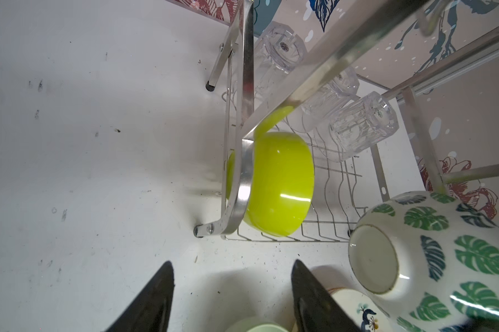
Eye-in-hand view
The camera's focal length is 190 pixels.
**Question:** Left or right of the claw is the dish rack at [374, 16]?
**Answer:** Looks like right.

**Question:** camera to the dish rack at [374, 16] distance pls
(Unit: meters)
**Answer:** 0.063 m, roughly.

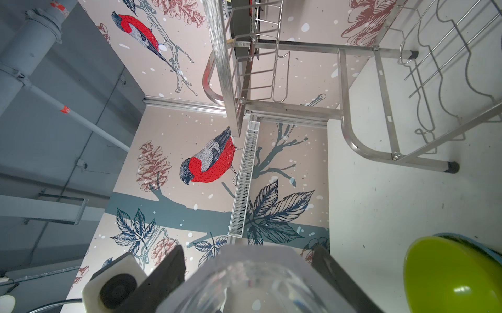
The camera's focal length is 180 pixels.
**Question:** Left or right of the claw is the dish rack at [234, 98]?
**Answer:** Looks like left.

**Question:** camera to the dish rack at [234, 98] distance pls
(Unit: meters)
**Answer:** 0.198 m, roughly.

